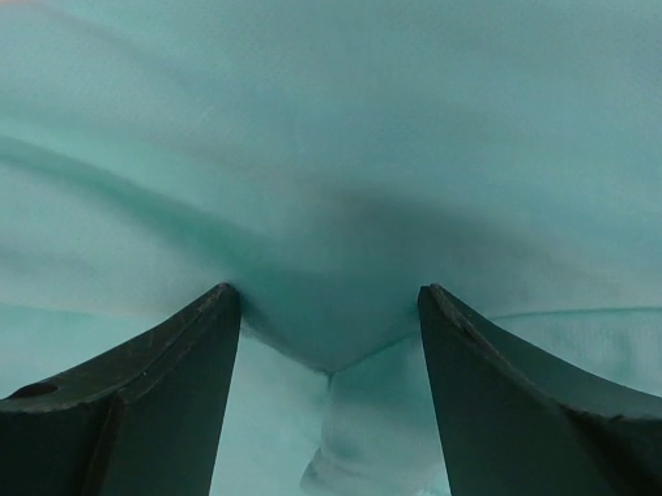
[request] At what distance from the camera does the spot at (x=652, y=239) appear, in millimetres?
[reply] 144 mm
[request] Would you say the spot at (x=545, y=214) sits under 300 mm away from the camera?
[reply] yes
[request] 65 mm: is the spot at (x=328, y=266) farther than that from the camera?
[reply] yes
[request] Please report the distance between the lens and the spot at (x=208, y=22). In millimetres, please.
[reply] 133 mm
